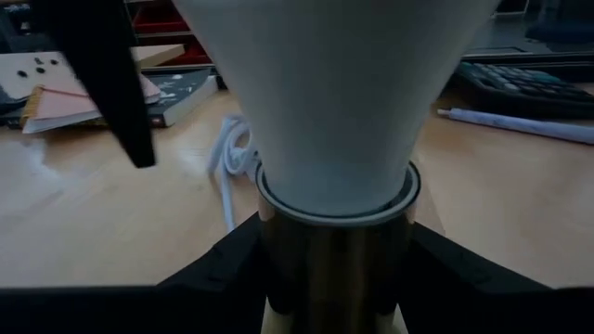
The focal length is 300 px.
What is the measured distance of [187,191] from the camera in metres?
0.208

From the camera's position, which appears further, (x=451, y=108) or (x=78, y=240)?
(x=451, y=108)

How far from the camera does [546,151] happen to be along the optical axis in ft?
0.722

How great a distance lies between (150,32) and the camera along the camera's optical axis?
8.192 ft

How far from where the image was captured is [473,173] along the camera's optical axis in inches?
7.99

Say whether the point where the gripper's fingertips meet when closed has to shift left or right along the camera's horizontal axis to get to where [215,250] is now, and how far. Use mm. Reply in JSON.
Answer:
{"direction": "left", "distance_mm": 30}

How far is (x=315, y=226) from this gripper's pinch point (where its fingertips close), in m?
0.047

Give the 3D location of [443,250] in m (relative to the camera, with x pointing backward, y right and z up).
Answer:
(-0.072, 0.035, -0.020)

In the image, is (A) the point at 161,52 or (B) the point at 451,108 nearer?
(B) the point at 451,108

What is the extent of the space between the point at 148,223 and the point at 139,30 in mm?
2904

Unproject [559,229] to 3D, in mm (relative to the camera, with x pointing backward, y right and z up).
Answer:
(-154, 135, -31)

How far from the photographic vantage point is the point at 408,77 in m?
0.048

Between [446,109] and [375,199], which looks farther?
[446,109]

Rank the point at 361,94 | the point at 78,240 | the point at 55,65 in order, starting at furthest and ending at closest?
the point at 55,65, the point at 78,240, the point at 361,94

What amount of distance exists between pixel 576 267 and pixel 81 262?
0.240 meters

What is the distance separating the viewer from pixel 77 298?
0.113 feet

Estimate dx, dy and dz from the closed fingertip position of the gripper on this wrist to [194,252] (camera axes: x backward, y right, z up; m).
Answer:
(-0.048, -0.065, -0.025)

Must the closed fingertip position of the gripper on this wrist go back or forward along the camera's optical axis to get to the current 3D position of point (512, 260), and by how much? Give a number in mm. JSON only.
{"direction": "forward", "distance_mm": 30}

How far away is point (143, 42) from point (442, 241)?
299.3 centimetres

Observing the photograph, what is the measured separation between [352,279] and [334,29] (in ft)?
0.180

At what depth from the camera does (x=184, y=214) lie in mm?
186

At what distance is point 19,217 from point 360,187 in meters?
0.238

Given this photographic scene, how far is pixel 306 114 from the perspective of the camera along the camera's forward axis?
2.03 inches

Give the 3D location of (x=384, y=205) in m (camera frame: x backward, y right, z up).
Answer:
(-0.068, 0.019, -0.008)

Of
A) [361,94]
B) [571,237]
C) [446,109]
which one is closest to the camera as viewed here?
[361,94]

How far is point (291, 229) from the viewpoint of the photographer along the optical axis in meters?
0.067

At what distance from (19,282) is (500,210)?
25.6 centimetres
